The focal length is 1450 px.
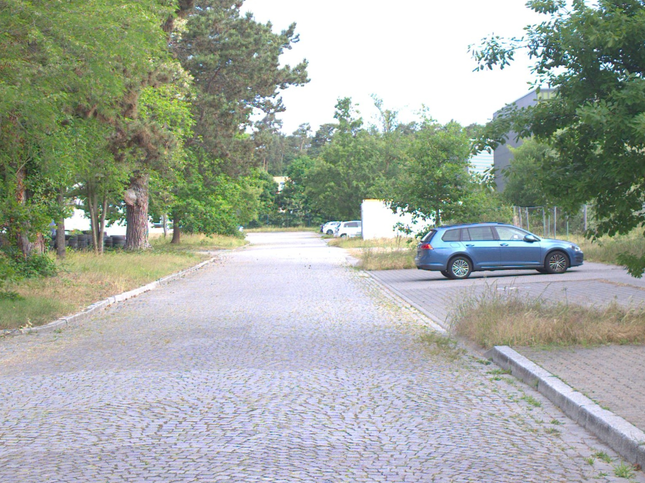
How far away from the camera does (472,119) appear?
162 feet

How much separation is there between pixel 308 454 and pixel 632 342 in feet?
24.5

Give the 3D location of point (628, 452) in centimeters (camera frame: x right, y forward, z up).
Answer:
(208, 990, -143)

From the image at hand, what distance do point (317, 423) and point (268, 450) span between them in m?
1.50

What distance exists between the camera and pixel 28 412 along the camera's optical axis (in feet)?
39.2

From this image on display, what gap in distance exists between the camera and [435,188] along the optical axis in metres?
49.9

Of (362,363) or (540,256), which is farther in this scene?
(540,256)

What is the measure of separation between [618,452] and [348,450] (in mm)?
1902

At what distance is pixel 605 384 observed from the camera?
12747 mm

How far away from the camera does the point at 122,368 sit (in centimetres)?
1522

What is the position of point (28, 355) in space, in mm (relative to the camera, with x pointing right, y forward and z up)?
(-3692, 18061, -1426)

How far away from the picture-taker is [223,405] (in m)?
12.0

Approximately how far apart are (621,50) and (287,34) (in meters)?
43.3

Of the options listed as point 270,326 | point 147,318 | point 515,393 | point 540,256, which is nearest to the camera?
point 515,393

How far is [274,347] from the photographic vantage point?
58.2ft

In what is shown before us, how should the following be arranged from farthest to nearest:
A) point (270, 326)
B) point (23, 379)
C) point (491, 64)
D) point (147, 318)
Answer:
point (147, 318), point (270, 326), point (491, 64), point (23, 379)

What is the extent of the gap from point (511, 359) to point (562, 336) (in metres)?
1.05

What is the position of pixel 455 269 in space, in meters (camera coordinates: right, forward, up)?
(3.58, 39.06, -0.74)

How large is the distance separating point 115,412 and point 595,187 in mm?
8262

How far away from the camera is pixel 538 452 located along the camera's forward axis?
32.5 ft

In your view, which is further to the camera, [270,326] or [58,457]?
[270,326]

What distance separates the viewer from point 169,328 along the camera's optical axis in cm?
2151

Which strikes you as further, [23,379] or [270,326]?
[270,326]
